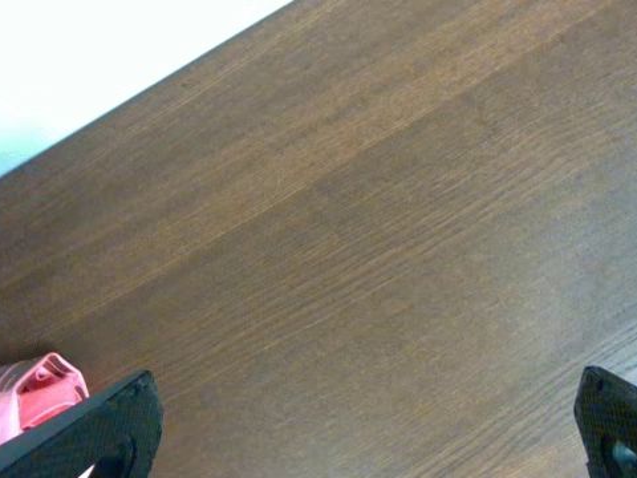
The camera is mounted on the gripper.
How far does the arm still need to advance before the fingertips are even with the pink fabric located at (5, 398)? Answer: In the pointing direction, the distance still to close between the jaws and the pink fabric located at (5, 398) is 15.5 centimetres.
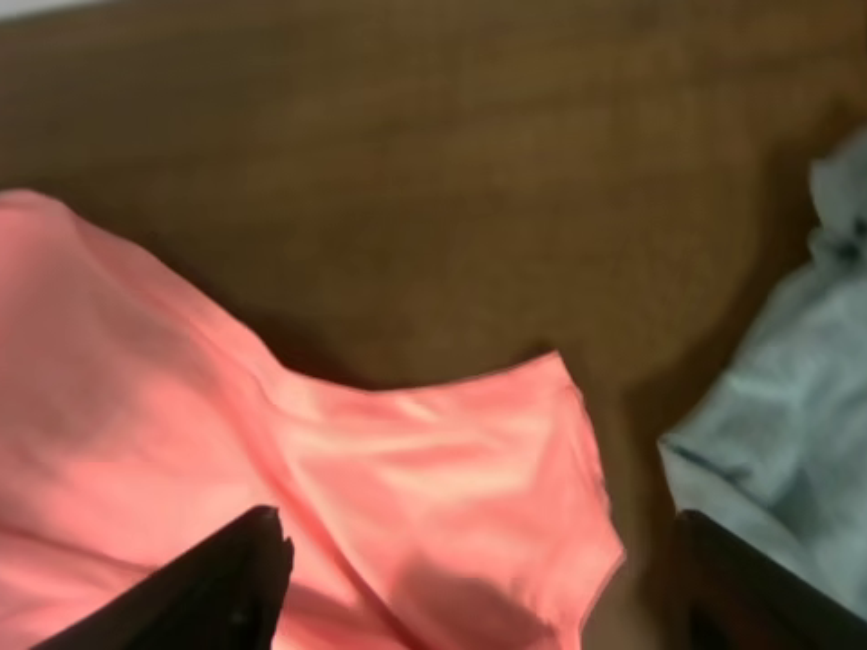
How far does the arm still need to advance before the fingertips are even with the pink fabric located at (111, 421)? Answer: In the pointing direction, the distance still to close between the jaws and the pink fabric located at (111, 421) is 16.9 centimetres.
